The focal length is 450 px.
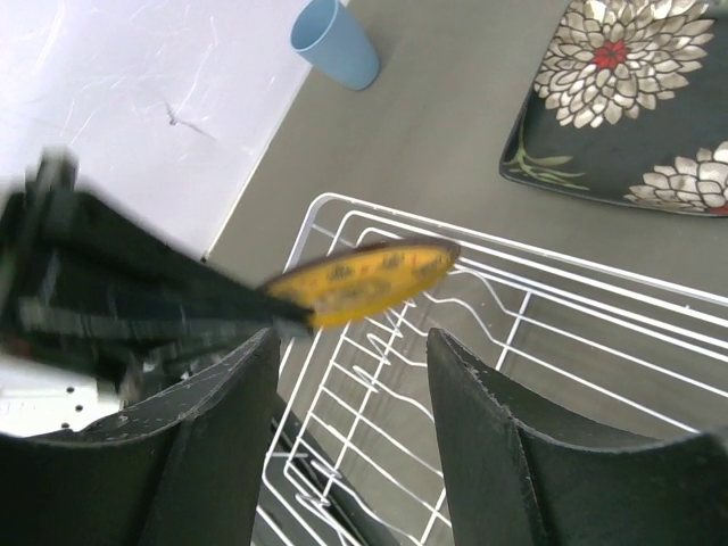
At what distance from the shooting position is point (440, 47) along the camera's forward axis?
21.04 inches

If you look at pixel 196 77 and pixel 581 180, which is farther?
pixel 196 77

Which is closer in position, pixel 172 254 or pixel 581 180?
pixel 172 254

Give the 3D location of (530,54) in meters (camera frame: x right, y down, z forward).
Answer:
(0.172, -0.230, 0.455)

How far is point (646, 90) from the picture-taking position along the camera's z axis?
370 millimetres

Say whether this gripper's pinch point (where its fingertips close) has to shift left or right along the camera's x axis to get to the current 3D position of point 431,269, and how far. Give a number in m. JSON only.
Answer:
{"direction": "right", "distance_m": 0.041}

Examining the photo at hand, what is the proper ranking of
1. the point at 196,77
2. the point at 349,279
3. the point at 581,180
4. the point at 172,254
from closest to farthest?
the point at 172,254, the point at 349,279, the point at 581,180, the point at 196,77

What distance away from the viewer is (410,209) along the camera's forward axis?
0.50 metres

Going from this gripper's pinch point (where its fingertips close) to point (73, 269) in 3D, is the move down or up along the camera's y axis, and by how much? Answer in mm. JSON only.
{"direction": "up", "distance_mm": 23}

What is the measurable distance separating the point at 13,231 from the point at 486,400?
0.17 m

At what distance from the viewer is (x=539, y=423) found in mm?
74

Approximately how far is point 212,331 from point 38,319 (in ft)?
0.21

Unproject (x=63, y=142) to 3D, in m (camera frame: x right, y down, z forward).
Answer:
(-0.413, -0.184, 0.605)

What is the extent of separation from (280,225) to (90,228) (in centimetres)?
47.3

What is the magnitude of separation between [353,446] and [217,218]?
509 mm

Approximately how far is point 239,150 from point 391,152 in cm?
34.5

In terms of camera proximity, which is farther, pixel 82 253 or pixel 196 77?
pixel 196 77

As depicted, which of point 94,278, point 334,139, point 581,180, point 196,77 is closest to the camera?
point 94,278

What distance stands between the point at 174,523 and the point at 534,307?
36.7 cm

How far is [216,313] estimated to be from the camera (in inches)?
7.80

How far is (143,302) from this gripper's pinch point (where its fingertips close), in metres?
0.09

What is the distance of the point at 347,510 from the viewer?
442mm

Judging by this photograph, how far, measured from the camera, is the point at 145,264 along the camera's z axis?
0.590 feet

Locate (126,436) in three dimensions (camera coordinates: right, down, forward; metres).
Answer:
(-0.034, 0.023, 0.064)

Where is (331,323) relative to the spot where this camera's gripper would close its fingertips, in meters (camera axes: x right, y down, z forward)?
(-0.013, 0.004, 0.078)

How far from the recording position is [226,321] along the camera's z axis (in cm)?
20.0

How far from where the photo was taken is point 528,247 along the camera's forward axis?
397mm
